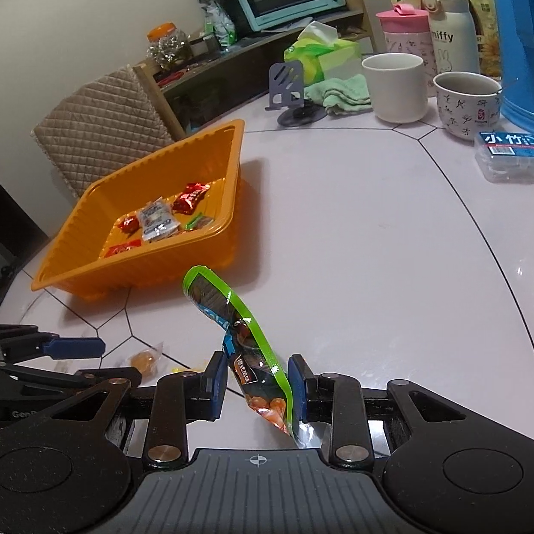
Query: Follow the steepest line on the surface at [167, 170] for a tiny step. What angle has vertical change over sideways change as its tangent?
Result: ~76 deg
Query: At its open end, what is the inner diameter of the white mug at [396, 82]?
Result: ~7.5 cm
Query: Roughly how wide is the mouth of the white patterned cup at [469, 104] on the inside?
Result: ~8.1 cm
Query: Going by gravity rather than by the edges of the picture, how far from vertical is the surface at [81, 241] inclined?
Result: ~15 deg
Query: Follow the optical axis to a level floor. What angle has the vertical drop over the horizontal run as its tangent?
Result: ~46 deg
